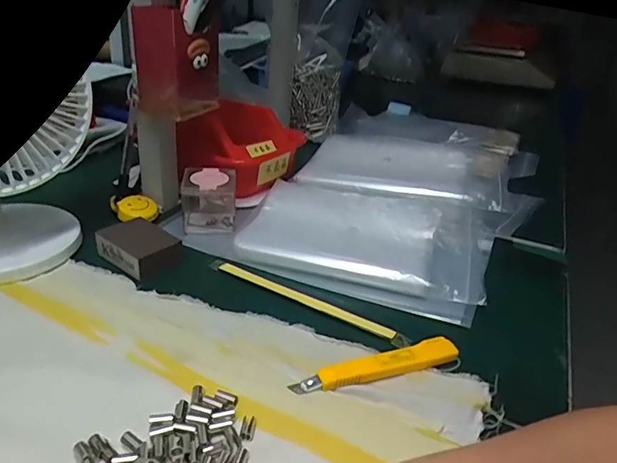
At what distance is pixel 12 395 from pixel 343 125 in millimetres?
738

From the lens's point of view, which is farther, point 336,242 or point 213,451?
point 336,242

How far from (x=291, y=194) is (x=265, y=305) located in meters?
0.18

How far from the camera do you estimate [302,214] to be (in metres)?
0.53

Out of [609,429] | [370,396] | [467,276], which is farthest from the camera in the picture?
[467,276]

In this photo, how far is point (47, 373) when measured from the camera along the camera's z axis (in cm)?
34.0

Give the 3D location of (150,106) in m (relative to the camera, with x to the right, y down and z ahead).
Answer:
(-0.156, -0.124, 0.494)

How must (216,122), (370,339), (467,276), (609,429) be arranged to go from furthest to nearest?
(216,122), (467,276), (370,339), (609,429)

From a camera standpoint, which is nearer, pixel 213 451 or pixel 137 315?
pixel 213 451

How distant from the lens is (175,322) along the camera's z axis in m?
0.40

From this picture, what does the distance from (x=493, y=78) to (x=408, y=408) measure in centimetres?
134.7

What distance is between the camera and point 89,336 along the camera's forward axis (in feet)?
1.23

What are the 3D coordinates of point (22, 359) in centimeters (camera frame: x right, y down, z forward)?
(-19.9, 9.0, 34.9)

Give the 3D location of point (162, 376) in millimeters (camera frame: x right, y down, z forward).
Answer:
(-102, 101, 346)

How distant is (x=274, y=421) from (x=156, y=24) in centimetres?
35.3

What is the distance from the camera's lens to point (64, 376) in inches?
13.32

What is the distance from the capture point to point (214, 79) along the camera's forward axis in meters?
0.52

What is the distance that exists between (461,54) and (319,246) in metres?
1.22

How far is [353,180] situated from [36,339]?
1.324 feet

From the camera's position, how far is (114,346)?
1.205 ft

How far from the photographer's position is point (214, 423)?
0.31m

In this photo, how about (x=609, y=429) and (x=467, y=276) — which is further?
(x=467, y=276)

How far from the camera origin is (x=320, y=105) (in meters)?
0.85
